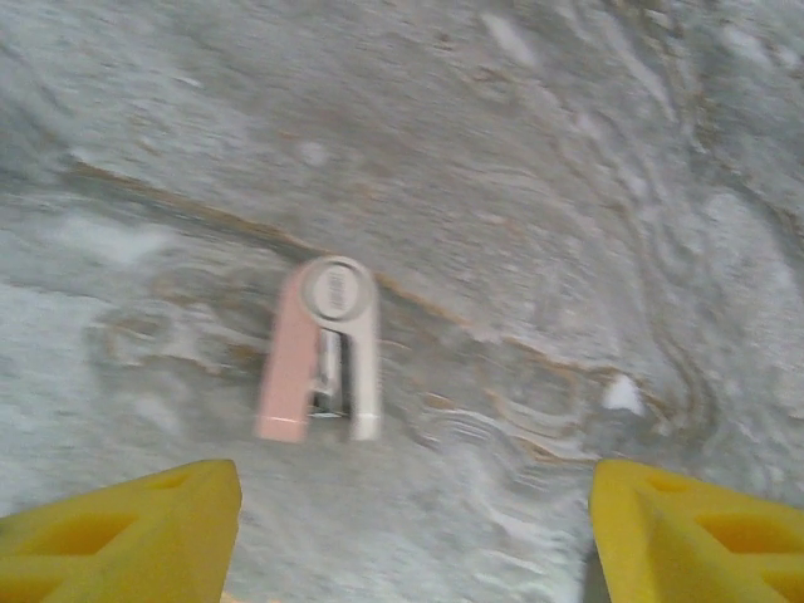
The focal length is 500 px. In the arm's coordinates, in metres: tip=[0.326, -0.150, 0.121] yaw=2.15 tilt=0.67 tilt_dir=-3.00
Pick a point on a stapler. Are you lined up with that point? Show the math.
Stapler: pixel (322, 364)
Where the gripper would land if lowered vertically: (330, 430)
Gap right in the image ~ -0.007 m
Gap up in the image ~ 0.025 m
Image right, in the arm's axes = (cos(yaw), sin(yaw)) = (cos(2.15), sin(2.15)) = (-0.547, 0.837)
Image up, in the arm's axes = (-sin(yaw), cos(yaw)) = (-0.837, -0.547)
Move = gap right * image right + gap up * image up = -0.007 * (-0.547, 0.837) + 0.025 * (-0.837, -0.547) = (-0.017, -0.020) m
Goal = tip + move = (0.326, -0.150) + (-0.017, -0.020) = (0.309, -0.170) m
Distance to move = sqrt((-0.017)**2 + (-0.020)**2) = 0.026 m
Lined up (within 0.02 m)? 0.026 >= 0.02, so no
